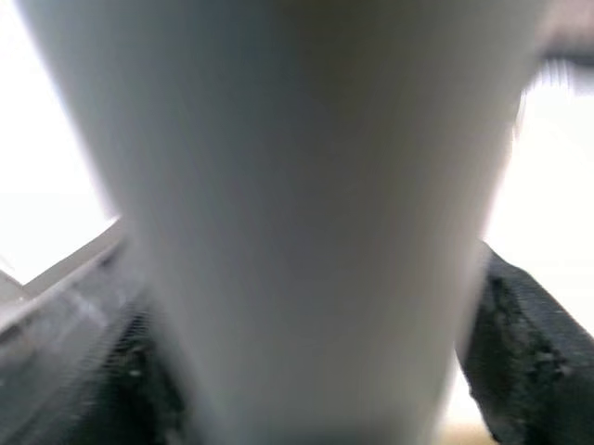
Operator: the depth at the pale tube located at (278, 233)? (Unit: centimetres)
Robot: It's about 5.0 centimetres away.
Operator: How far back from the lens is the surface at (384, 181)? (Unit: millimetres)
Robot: About 47 millimetres.
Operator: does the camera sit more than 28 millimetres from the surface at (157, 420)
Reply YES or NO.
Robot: YES
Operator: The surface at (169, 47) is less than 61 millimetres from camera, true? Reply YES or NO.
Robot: YES
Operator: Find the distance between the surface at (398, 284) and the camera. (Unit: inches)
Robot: I'd say 2.2 inches.
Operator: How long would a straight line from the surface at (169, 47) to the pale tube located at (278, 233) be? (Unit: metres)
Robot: About 0.026 metres.
